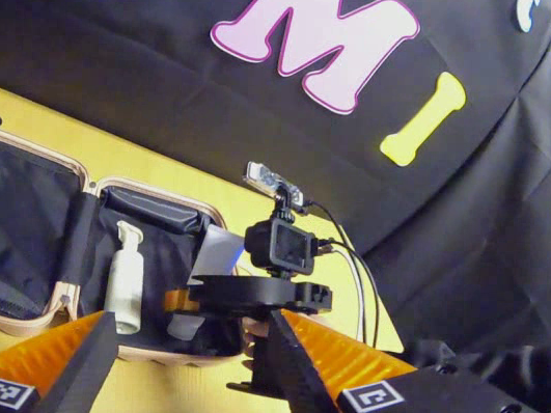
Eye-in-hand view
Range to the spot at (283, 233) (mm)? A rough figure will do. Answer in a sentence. The depth is 307 mm.
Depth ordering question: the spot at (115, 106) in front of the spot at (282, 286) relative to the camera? No.
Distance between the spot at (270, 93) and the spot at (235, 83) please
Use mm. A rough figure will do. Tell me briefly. About 78 mm apart.
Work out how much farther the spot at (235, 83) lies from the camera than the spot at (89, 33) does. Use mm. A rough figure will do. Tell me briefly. Close to 166 mm.
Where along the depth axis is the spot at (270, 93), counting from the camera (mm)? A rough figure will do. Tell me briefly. Approximately 638 mm.
